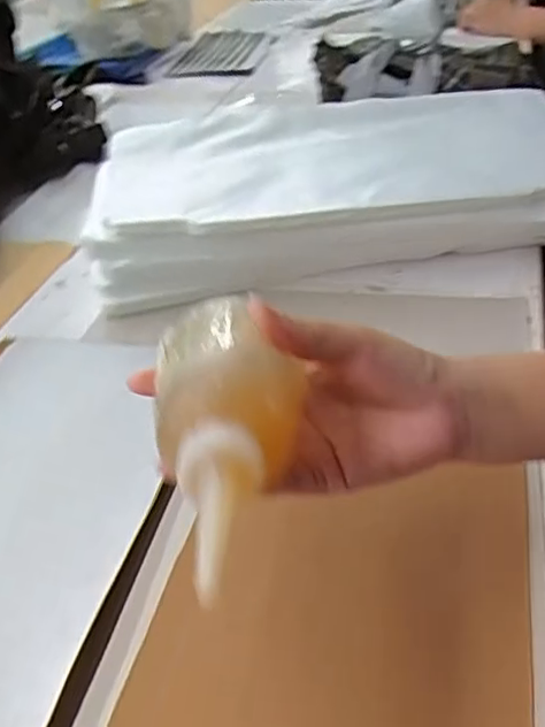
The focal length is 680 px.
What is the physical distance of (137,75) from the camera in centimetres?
109.8

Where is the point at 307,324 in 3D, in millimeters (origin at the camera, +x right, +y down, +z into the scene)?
(16, -17, 313)

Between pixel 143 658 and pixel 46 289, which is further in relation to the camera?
pixel 46 289

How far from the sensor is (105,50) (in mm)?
1191

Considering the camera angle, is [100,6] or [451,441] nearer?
[451,441]

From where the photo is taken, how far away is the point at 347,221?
1.830 ft

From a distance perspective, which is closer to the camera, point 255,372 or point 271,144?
point 255,372

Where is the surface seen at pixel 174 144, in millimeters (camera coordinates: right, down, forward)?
(-88, -198, 639)

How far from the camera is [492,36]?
47.77 inches

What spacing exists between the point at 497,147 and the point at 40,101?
1.744ft

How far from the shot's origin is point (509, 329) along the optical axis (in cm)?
62.8

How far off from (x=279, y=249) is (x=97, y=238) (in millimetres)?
147

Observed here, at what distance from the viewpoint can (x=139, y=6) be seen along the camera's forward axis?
1.173 m

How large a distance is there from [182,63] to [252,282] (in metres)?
0.731

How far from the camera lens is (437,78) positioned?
0.819 meters

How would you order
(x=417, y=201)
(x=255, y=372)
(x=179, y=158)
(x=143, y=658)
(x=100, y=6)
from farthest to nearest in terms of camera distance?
1. (x=100, y=6)
2. (x=179, y=158)
3. (x=417, y=201)
4. (x=143, y=658)
5. (x=255, y=372)

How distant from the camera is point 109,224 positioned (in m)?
0.559

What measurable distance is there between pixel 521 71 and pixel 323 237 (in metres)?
0.421

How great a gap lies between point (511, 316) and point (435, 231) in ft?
0.364

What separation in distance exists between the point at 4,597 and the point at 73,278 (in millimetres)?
336

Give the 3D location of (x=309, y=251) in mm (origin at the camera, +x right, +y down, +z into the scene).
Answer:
(32, -94, 578)

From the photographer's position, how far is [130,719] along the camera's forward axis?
12.46 inches

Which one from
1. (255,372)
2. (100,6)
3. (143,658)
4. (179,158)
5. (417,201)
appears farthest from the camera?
(100,6)
